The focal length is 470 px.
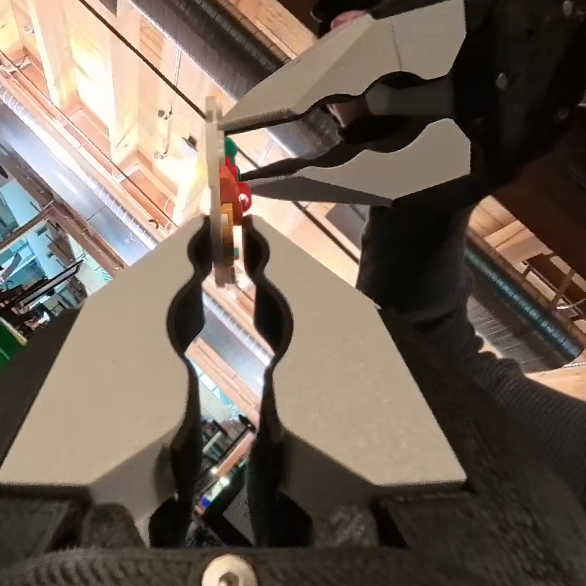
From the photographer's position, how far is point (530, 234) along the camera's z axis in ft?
9.61

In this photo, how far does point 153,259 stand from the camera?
10.7 centimetres

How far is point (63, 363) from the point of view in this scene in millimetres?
79

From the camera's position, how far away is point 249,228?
0.12 m

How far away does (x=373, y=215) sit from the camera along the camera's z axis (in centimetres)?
32.3

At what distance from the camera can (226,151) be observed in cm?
13.4

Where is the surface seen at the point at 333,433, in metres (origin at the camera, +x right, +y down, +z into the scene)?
(0.005, 0.021, 0.074)

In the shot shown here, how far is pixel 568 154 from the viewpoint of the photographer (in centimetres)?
250.5

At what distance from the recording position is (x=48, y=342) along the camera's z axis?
0.271 ft

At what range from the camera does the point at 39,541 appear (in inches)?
2.19
